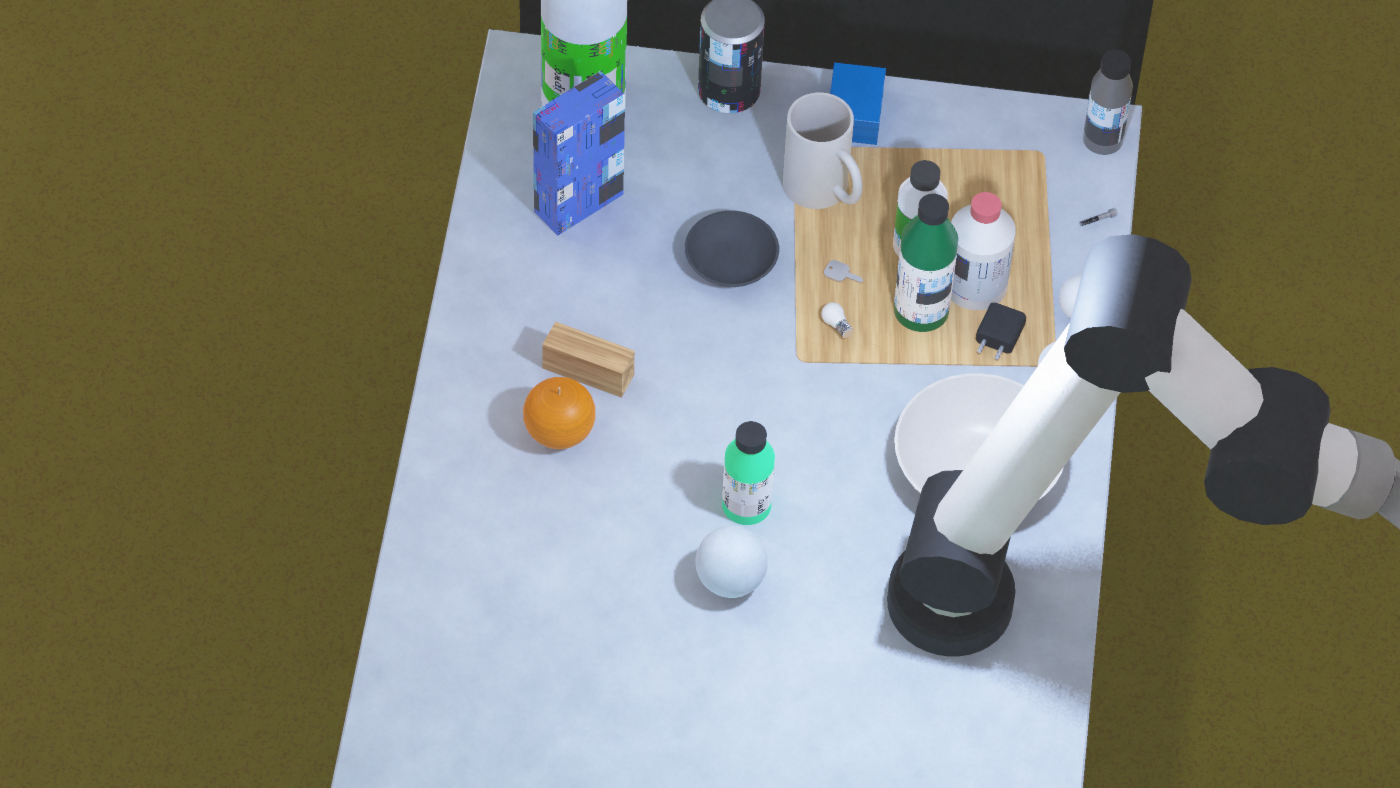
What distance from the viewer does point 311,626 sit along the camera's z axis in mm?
4689

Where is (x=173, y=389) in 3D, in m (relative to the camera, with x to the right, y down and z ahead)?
(-0.627, -0.005, 4.873)

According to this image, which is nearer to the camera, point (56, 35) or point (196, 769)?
point (196, 769)

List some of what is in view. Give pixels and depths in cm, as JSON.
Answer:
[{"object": "block", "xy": [588, 359], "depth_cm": 406.5}, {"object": "can", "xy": [730, 55], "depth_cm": 421.9}]

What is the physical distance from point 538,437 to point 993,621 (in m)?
0.486

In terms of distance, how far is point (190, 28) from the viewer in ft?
17.034

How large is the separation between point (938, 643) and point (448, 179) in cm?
137.3

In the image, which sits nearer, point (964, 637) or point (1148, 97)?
point (964, 637)

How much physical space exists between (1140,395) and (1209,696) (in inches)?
16.58

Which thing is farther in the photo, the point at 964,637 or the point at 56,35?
the point at 56,35

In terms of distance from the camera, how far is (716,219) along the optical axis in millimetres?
4198

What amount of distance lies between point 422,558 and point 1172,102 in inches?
61.54

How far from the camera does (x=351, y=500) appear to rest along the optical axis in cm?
478.9

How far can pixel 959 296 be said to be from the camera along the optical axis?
4.152 meters

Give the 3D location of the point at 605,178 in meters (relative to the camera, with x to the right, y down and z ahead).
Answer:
(-0.097, -0.221, 4.190)

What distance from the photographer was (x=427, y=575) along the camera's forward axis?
13.009 feet

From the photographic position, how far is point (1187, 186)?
508.9cm

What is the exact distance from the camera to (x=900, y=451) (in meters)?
4.008
